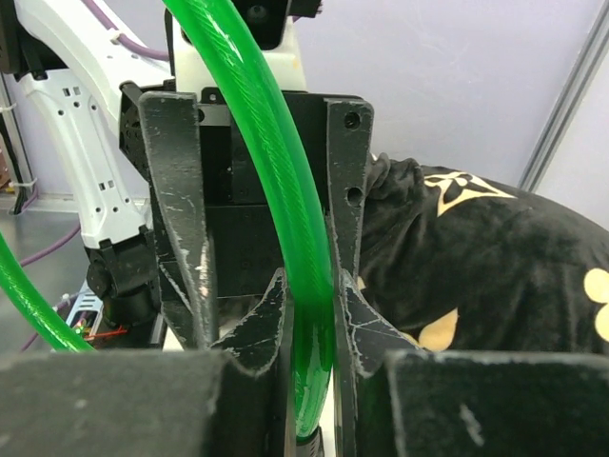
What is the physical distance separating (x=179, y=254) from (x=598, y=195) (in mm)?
818

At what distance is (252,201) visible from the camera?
194mm

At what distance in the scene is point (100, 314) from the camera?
591 millimetres

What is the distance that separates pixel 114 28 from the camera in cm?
35.1

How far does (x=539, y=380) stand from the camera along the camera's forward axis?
0.032 meters

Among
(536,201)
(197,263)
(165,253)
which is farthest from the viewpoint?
(536,201)

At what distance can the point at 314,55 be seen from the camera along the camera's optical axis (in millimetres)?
712

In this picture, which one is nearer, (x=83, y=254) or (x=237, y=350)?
(x=237, y=350)

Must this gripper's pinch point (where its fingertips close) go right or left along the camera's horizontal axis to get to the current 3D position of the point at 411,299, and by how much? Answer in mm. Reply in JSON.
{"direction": "right", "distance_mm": 137}

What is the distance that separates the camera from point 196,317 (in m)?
0.154

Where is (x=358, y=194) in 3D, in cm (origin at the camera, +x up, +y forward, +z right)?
(1.5, 18.1, 2.4)

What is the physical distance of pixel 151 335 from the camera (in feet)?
1.867

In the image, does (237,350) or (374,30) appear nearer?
(237,350)

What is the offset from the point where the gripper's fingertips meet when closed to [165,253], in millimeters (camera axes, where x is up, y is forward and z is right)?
(6, 34, -66)

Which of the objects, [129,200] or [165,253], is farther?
[129,200]

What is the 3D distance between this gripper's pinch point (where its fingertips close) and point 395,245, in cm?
39.9

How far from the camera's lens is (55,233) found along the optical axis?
0.728 metres

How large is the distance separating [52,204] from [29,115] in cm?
16.3

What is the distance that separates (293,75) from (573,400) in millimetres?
187

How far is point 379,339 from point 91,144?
18.50 inches

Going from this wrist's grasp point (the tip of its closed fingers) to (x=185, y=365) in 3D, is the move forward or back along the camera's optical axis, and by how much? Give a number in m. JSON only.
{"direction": "back", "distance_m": 0.115}

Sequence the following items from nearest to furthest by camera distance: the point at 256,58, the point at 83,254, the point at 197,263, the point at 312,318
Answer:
1. the point at 256,58
2. the point at 312,318
3. the point at 197,263
4. the point at 83,254

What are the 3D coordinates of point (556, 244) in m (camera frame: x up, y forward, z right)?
(-0.020, 0.513, 0.324)

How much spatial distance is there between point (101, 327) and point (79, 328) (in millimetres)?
27

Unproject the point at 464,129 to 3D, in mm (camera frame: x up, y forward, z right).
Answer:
(199, 816, 325)

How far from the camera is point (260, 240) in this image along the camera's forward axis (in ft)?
0.662

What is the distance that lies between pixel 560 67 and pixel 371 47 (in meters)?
0.372
